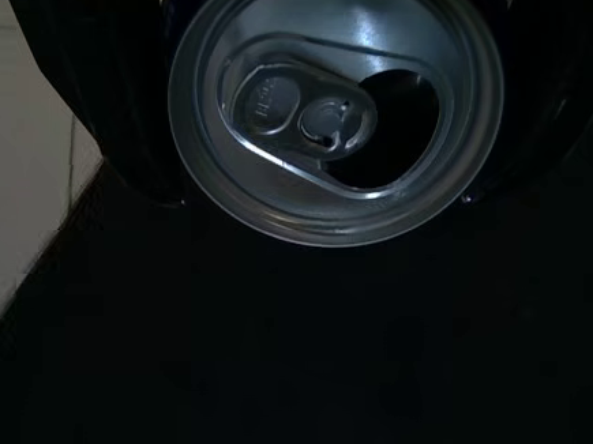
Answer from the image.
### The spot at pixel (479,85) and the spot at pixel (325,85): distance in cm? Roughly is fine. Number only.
2

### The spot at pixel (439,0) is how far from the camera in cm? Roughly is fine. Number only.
8

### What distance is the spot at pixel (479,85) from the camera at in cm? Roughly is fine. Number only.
8

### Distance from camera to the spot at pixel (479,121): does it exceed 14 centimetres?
No.

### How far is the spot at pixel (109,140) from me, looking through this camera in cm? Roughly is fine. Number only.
8

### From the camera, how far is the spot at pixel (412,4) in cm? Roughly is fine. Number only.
8

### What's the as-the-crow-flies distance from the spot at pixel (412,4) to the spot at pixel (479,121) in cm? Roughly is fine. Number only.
2

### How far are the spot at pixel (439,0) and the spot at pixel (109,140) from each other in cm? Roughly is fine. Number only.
5

